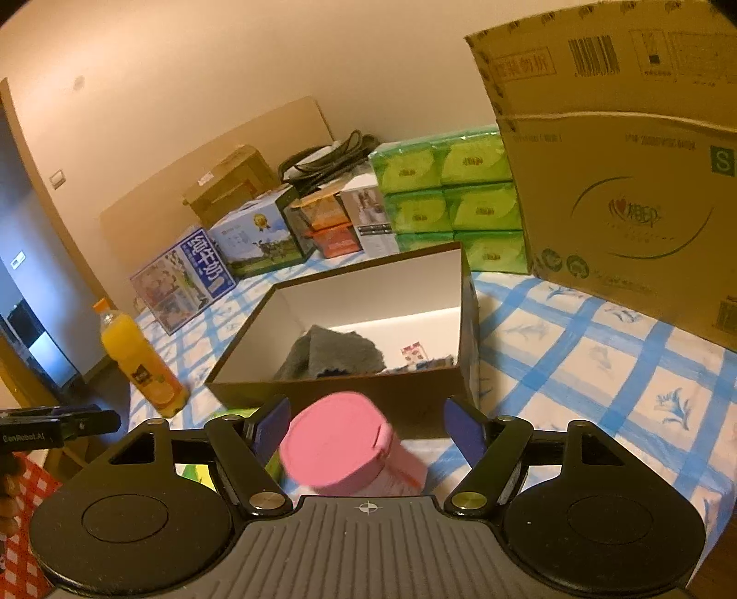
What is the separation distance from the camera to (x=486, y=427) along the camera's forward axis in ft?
0.306

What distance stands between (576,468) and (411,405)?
0.933 ft

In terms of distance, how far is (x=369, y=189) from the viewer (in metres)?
0.676

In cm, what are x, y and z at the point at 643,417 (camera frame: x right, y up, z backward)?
(29.7, -10.6, -27.1)

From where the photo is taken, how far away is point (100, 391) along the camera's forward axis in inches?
83.92

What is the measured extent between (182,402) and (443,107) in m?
1.234

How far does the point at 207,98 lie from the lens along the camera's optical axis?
141.0 centimetres

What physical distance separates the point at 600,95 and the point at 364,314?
493 mm

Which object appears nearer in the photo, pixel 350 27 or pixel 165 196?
pixel 350 27

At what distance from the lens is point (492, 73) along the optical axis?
345mm

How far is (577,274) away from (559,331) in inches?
4.16

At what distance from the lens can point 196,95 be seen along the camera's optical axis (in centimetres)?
137.6

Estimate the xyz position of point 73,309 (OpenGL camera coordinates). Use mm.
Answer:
(-2514, 73, -2152)

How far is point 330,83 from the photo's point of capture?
1.471m

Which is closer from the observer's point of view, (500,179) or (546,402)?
(546,402)

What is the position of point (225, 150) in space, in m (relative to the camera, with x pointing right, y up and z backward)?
(-0.731, 0.864, -1.526)

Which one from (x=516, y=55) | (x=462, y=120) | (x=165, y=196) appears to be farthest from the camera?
(x=165, y=196)

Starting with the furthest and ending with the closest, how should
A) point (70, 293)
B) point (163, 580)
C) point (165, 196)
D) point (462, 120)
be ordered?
point (70, 293), point (165, 196), point (462, 120), point (163, 580)

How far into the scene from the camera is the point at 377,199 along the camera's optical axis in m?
0.686

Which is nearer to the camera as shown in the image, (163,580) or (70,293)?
(163,580)

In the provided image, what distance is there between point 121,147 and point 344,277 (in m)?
1.630

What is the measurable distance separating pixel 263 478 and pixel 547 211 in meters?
0.496

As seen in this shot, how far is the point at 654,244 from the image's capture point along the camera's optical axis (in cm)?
29.7
